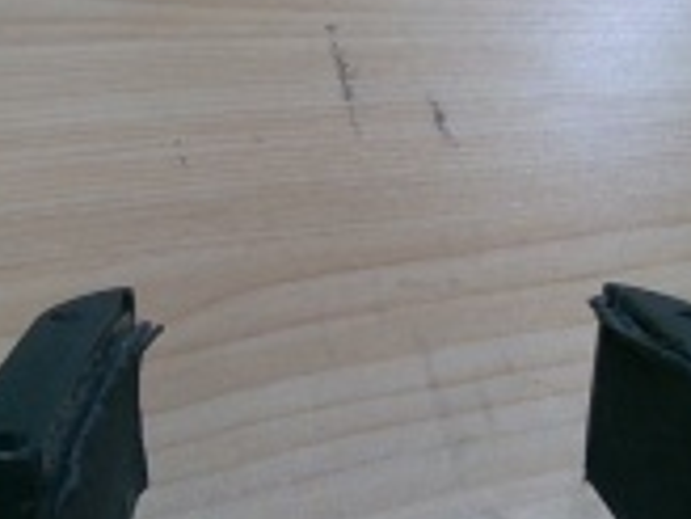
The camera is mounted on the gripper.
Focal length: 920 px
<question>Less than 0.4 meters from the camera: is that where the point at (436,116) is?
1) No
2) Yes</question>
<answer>2</answer>
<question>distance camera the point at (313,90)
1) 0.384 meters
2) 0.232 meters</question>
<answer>2</answer>
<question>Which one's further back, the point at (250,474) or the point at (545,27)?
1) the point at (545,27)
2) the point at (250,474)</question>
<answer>1</answer>
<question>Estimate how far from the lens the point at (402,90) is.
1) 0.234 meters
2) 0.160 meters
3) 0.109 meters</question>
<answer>1</answer>
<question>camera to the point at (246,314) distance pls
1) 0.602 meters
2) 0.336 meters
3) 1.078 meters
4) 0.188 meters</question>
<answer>4</answer>
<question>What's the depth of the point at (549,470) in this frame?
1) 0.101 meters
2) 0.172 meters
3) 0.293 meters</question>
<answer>2</answer>
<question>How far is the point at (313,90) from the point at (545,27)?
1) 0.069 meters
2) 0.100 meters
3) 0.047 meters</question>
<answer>1</answer>
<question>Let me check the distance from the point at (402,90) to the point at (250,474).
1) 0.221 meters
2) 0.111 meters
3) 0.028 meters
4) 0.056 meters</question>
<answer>2</answer>
